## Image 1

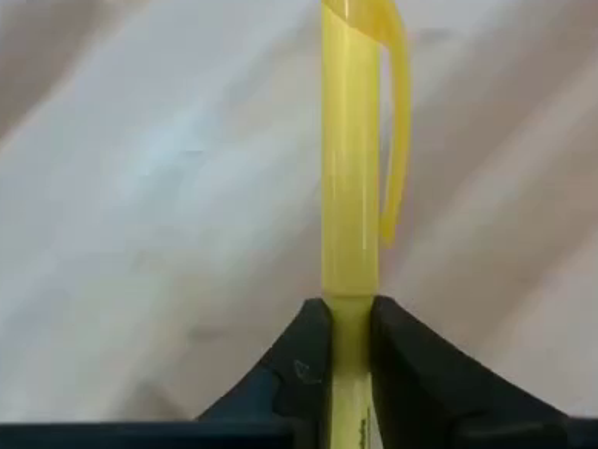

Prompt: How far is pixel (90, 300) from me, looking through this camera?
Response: About 17.2 cm

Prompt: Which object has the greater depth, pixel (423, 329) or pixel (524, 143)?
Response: Pixel (524, 143)

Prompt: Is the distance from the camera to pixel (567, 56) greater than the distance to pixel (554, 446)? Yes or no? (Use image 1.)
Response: Yes

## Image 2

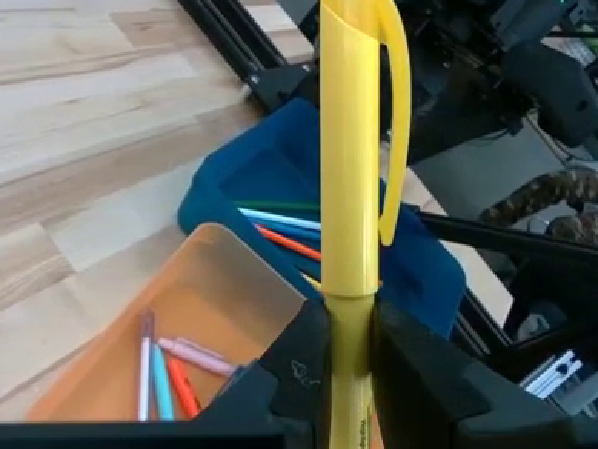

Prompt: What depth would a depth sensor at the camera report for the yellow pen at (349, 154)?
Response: About 9.4 cm

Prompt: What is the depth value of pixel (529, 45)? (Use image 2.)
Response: About 27.5 cm

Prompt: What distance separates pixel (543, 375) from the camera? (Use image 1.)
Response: About 17.8 cm

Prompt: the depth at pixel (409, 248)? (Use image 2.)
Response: About 52.8 cm

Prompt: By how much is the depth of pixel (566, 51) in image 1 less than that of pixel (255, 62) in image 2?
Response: 40.3 cm

